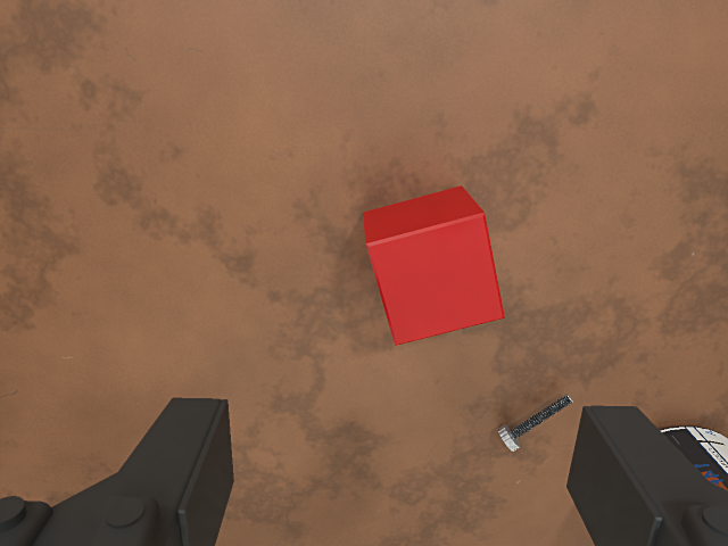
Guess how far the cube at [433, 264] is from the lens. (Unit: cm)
18.0
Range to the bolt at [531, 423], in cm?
24.6
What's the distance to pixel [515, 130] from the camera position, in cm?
20.4
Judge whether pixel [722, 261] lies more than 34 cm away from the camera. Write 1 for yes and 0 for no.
0
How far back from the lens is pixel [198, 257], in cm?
21.9
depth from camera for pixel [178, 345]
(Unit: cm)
23.4
